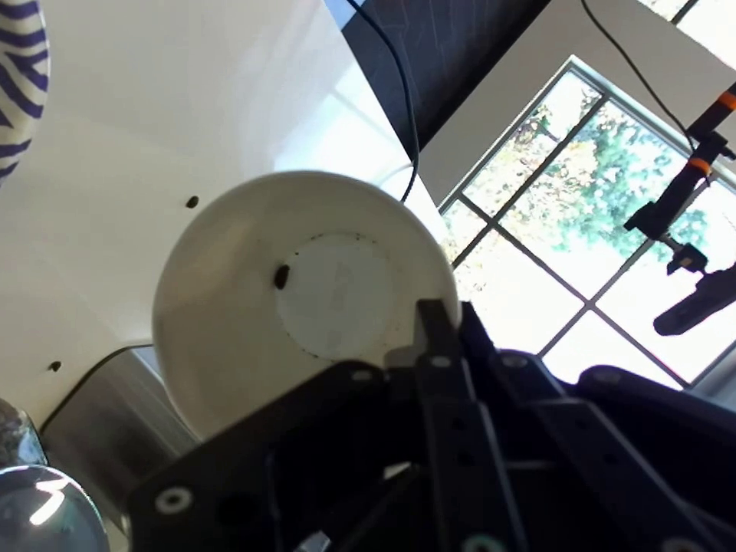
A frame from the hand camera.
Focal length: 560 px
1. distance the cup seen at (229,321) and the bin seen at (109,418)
Roughly 36.3 cm
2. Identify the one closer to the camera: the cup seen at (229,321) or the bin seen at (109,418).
The cup
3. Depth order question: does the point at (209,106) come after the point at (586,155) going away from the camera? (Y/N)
N
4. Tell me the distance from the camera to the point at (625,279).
Roughly 373.6 cm
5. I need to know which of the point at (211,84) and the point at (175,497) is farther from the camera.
The point at (211,84)
